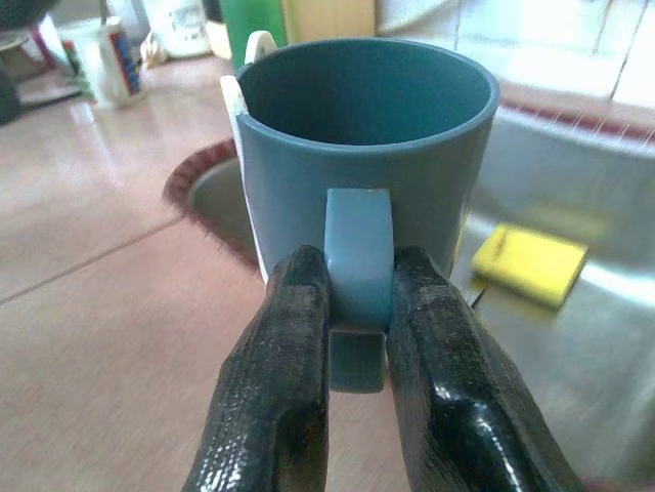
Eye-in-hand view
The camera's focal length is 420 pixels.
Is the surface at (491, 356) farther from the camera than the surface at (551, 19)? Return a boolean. false
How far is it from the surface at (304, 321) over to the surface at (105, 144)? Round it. ~44 cm
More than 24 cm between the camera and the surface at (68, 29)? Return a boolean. true
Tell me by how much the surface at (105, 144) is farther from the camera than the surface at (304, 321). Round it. ~36 cm
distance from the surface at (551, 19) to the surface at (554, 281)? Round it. ~27 cm
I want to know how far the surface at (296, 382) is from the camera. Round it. ~6 cm
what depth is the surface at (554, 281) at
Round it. ~40 cm
